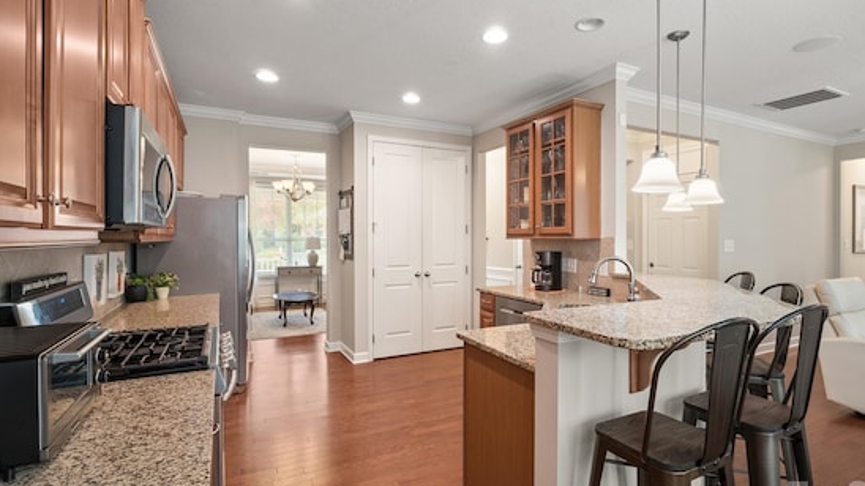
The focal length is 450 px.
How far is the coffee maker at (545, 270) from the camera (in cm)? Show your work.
Endpoints: (546, 250), (546, 291)
True size ≈ 35.9 cm
Size in pixels = 291 - 250 = 41 px
Distance from the camera = focal length * true size / size in pixels = 450 * 35.9 / 41 = 394.0 cm
